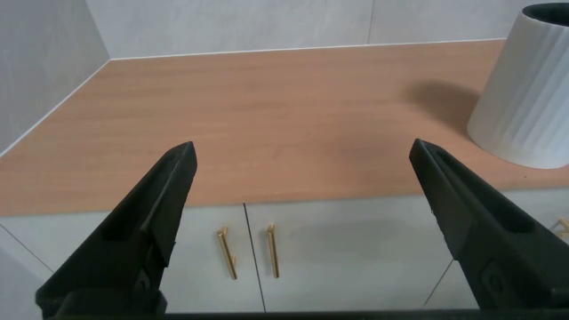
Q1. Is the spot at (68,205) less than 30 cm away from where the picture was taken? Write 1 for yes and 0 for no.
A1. 0

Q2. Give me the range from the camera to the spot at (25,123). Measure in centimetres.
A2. approx. 57.1 cm

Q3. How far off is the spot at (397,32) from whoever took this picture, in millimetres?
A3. approx. 861 mm

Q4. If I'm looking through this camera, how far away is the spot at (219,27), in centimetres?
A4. approx. 83.3 cm

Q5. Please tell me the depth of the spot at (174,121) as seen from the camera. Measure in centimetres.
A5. approx. 57.1 cm

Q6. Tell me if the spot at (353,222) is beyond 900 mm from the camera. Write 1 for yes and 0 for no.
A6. 0

